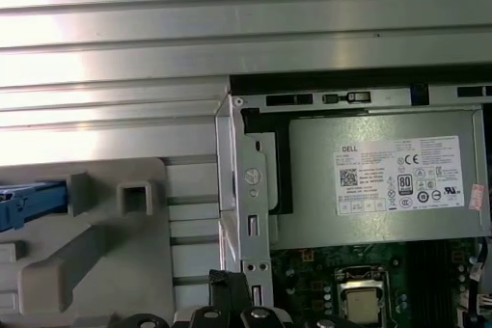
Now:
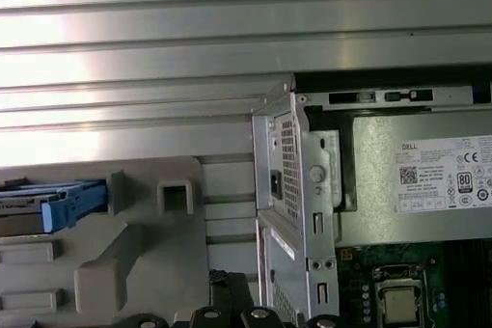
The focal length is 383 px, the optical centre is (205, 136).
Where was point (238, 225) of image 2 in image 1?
[202, 226]
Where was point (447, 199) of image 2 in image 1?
[387, 201]
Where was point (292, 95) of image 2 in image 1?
[230, 97]
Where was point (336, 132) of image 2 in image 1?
[272, 135]
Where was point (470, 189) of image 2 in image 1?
[410, 191]
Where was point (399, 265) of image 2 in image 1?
[362, 267]
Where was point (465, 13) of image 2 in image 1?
[431, 14]
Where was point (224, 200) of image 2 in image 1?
[188, 201]
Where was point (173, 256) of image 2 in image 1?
[136, 256]
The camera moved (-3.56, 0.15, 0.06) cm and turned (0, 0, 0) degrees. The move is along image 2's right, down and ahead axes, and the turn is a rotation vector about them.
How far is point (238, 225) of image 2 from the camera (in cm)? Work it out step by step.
In image 1: (202, 226)
Lens distortion: small
With the camera's turn undone = (202, 226) rotated by (0, 0, 0) degrees = (202, 226)
Parallax in x = 202 − 238 = -36 px
Pixels from centre = 202 − 205 = -3 px
Depth = (focal length × move right − pixels from centre × move ahead) / parallax = (383 × (-3.56) − (-3) × 0.06) / (-36) = (-1363.48 − (-0.18)) / (-36) = -1363.3 / (-36) = 37.9 cm
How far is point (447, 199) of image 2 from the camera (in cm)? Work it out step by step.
In image 1: (387, 201)
Lens distortion: small
With the camera's turn undone = (387, 201) rotated by (0, 0, 0) degrees = (387, 201)
Parallax in x = 387 − 447 = -60 px
Pixels from centre = 387 − 205 = 182 px
Depth = (focal length × move right − pixels from centre × move ahead) / parallax = (383 × (-3.56) − 182 × 0.06) / (-60) = (-1363.48 − 10.92) / (-60) = -1374.4 / (-60) = 22.9 cm
